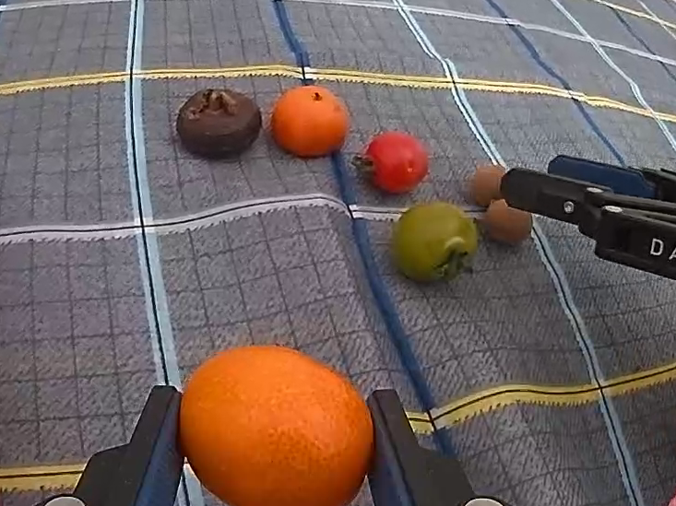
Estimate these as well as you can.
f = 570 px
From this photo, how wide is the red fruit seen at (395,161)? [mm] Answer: Around 31 millimeters, I'd say.
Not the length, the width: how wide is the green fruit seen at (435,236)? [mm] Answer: Somewhere near 38 millimeters.
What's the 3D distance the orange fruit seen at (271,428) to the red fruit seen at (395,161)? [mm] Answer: Best guess: 196 millimeters.
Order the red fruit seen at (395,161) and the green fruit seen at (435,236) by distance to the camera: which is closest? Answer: That would be the green fruit.
